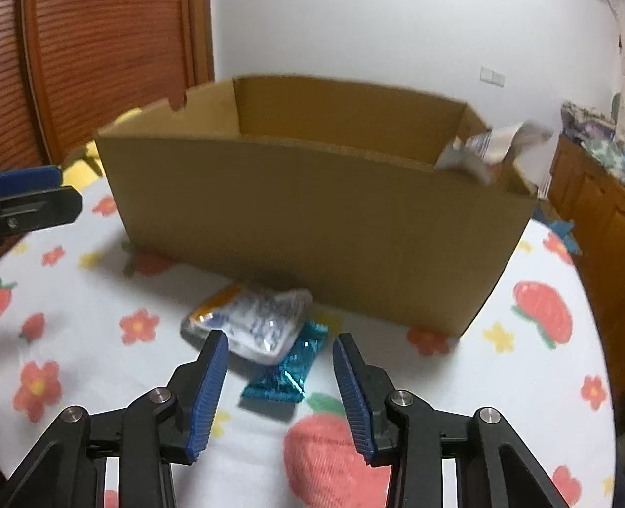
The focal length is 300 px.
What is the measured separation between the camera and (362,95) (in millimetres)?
321

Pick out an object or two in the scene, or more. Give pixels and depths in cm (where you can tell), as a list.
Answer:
- silver-and-orange packet (209,311): 20.3 cm
- clear packet (263,323)
- teal packet (288,367): 16.5 cm

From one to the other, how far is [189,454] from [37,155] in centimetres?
94.5

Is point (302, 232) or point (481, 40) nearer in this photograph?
point (302, 232)

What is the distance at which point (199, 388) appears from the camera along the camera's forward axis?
0.259 feet

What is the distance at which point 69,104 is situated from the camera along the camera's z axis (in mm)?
582

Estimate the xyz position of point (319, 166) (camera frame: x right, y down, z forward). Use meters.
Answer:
(0.004, -0.043, 0.148)

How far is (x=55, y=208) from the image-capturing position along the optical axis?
101 millimetres

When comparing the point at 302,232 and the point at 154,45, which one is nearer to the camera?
the point at 302,232

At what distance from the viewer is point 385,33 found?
148.8cm

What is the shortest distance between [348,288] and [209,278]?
11.6cm

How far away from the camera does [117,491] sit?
4.14 inches

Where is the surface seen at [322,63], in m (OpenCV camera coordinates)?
(0.095, -1.260, 1.732)

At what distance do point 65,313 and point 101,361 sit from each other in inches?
2.85

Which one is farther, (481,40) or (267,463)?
(481,40)

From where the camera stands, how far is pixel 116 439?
0.183 feet

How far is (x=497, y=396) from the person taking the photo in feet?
0.546

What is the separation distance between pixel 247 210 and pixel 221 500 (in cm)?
17.1
